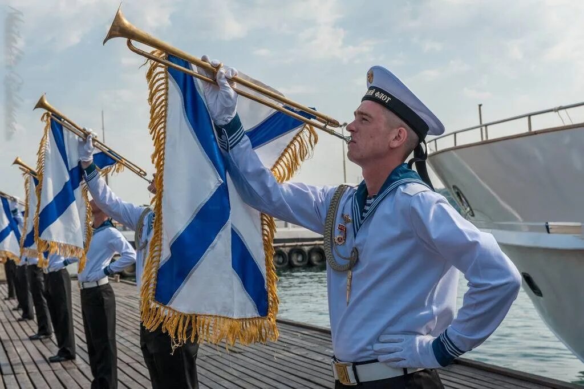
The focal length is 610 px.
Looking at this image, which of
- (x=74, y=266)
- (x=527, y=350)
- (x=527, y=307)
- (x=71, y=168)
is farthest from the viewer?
(x=74, y=266)

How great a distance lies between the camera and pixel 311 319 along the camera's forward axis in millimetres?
14273

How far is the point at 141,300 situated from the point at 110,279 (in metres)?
18.5

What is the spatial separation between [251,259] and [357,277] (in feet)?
2.04

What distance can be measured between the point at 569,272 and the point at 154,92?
4398 millimetres

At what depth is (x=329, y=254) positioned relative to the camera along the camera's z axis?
218cm

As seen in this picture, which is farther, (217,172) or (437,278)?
(217,172)

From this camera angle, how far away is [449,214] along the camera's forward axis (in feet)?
6.20

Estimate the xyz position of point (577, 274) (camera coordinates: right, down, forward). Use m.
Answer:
(2.55, 0.71, 5.43)

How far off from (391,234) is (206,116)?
958 mm

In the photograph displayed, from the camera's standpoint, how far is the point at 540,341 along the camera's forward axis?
10328 mm

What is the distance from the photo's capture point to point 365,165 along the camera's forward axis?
216cm

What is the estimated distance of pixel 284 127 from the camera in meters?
2.75

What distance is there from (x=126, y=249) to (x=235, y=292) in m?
4.02

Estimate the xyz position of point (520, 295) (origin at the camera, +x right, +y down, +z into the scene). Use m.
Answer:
(6.26, 2.75, 16.59)

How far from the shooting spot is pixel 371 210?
2.08m

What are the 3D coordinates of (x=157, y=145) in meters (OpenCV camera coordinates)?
(-0.57, -0.21, 2.59)

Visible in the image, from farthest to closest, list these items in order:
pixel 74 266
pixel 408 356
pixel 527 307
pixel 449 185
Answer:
pixel 74 266 → pixel 527 307 → pixel 449 185 → pixel 408 356

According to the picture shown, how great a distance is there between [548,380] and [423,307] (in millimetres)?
3756

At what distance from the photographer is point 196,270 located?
8.01 feet

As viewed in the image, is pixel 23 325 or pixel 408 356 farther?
pixel 23 325

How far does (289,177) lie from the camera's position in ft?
8.84

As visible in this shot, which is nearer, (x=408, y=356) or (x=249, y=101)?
(x=408, y=356)
